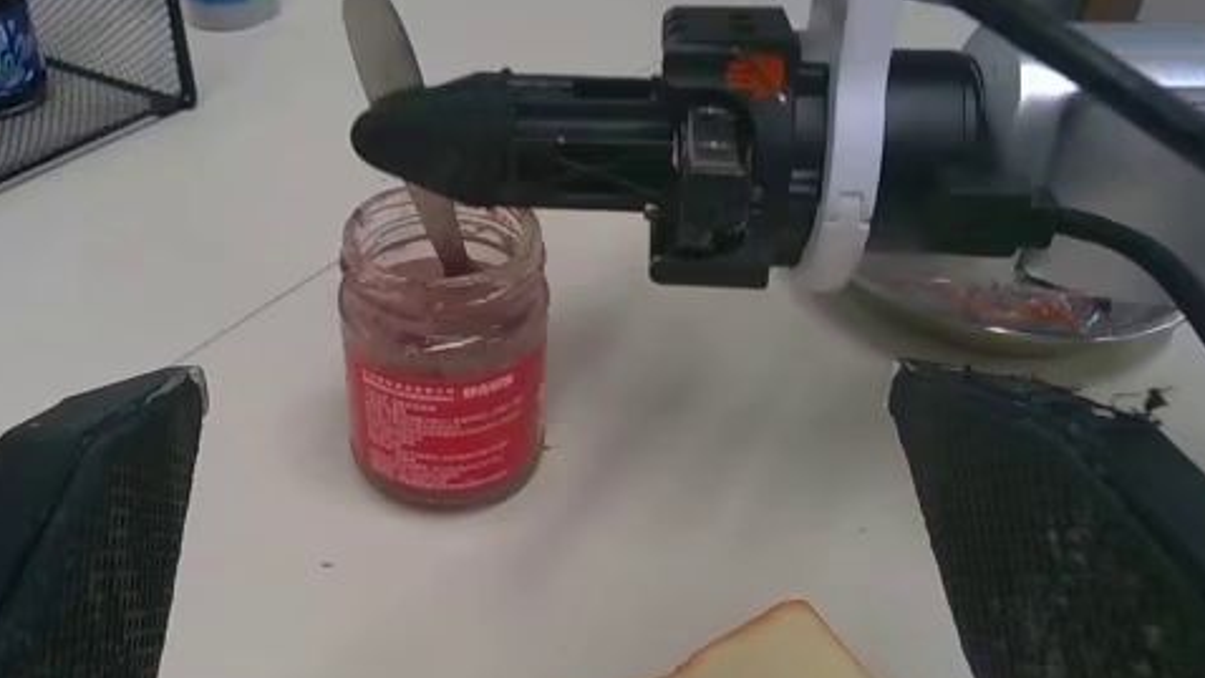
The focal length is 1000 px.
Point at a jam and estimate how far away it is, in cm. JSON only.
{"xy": [444, 349], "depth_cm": 24.5}
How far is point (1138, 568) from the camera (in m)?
0.066
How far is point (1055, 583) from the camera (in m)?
0.074
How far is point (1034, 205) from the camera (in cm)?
20.6
